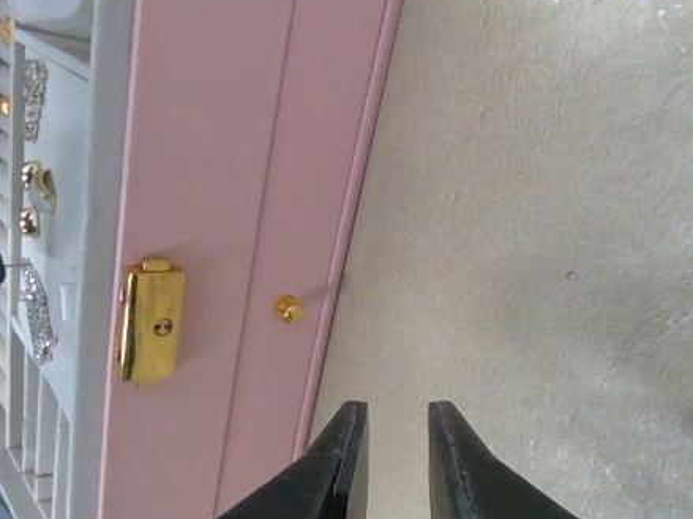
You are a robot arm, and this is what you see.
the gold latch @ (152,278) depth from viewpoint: 18.3 centimetres
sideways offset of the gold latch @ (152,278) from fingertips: 6.6 centimetres to the left
